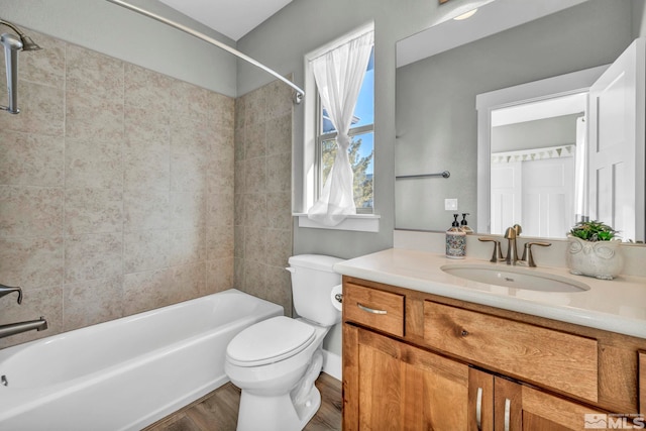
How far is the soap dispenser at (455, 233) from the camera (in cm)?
121.1
